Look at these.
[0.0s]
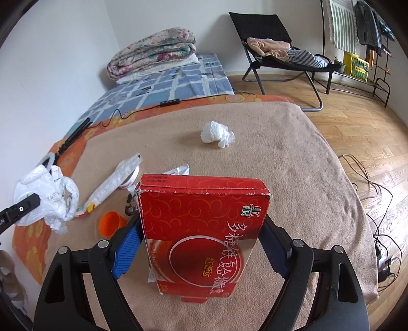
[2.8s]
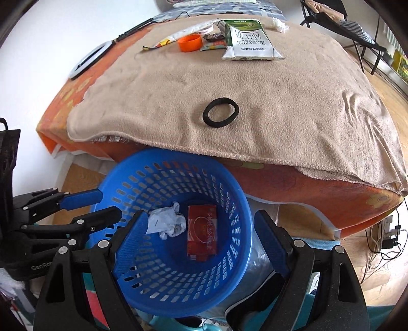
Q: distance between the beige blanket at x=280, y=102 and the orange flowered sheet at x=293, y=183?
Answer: ~10.4 cm
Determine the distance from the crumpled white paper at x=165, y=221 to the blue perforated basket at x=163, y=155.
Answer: Just about 19.7 cm.
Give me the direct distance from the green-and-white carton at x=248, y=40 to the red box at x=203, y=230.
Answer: Straight line: 41.0 cm.
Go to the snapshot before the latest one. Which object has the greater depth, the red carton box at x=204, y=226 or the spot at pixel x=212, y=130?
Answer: That's the spot at pixel x=212, y=130.
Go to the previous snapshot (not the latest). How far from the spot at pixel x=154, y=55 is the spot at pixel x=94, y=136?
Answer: roughly 84.6 cm
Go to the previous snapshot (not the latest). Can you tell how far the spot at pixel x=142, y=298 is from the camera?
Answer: Roughly 14.5 cm.
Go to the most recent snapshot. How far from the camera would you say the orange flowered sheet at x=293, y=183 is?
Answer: Looks like 18.0 cm.
